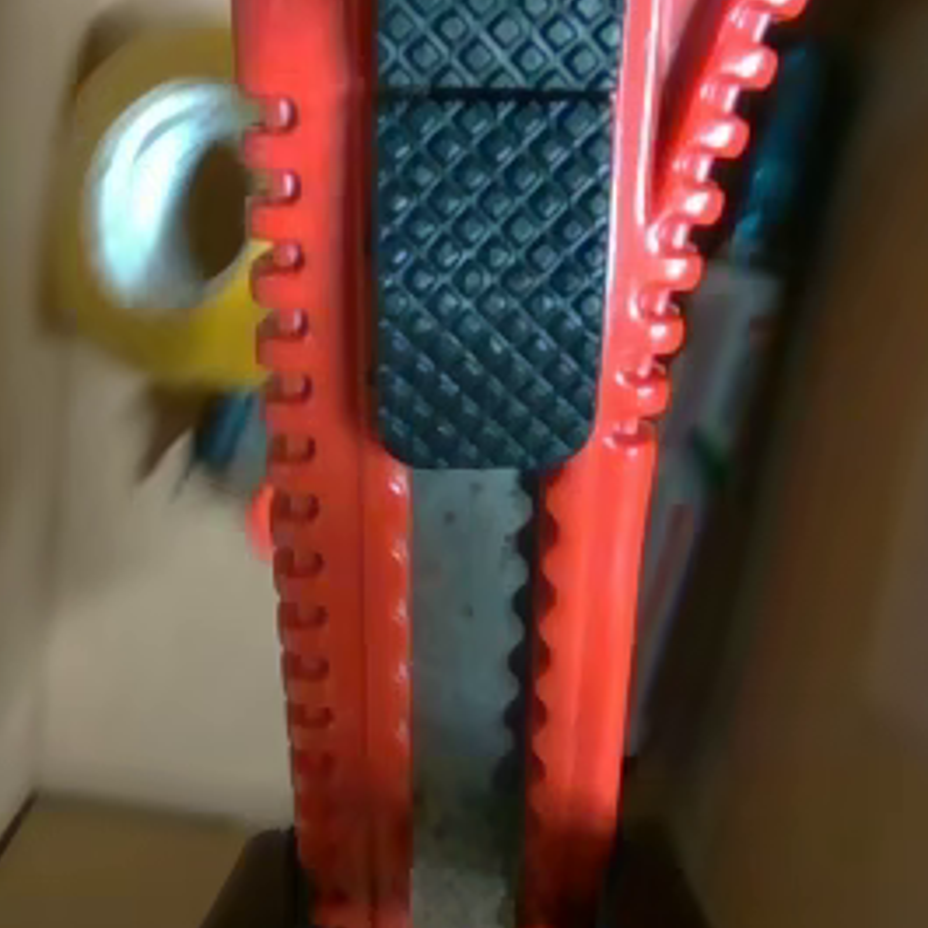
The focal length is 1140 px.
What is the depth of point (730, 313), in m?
0.199
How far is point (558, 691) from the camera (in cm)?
7.6
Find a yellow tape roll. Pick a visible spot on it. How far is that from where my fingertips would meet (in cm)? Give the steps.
Where the fingertips would meet: at (410, 893), depth ≈ 9.5 cm
Yellow tape roll: at (152, 250), depth ≈ 17.8 cm
Forward = object depth − fingertip depth = 17.8 − 9.5 = 8.3 cm
Right of the fingertips ≈ -4.1 cm
Down from the fingertips ≈ -7.1 cm
Distance = √(forward² + right² + down²) = √(8.3² + (-4.1)² + (-7.1)²) = 11.7 cm
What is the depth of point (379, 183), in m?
0.063
